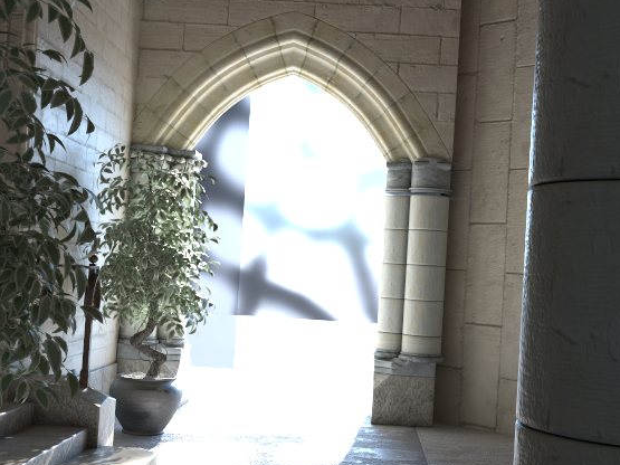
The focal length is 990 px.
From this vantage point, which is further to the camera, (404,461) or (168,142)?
(168,142)

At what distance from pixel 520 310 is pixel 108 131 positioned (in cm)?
279

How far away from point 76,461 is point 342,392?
4.08 metres

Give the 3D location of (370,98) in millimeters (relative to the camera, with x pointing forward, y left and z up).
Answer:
(6665, -408, 900)

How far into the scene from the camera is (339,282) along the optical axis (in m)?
8.38

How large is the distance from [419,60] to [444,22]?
11.9 inches

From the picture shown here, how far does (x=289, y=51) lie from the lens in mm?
6725

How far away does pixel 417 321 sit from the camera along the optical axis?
6.45 metres

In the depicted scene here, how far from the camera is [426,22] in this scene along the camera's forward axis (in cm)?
656

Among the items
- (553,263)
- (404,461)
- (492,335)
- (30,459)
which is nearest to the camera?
(553,263)

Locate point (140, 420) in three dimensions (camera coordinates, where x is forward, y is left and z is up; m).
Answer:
(5.51, 0.93, -1.04)

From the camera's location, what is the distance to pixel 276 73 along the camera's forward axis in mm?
6765

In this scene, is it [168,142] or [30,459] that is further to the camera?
[168,142]

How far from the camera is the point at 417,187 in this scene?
6521mm

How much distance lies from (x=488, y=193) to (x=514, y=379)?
123 cm

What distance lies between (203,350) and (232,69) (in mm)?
6576

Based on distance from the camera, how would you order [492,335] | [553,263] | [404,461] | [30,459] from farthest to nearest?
1. [492,335]
2. [404,461]
3. [30,459]
4. [553,263]

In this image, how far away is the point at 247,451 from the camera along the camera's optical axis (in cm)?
524

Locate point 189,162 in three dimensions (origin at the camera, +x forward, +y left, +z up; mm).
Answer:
(6705, 809, 469)

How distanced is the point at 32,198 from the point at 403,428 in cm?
440

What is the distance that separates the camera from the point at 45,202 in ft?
8.13

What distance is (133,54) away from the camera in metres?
6.51

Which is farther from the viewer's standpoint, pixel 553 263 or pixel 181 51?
pixel 181 51
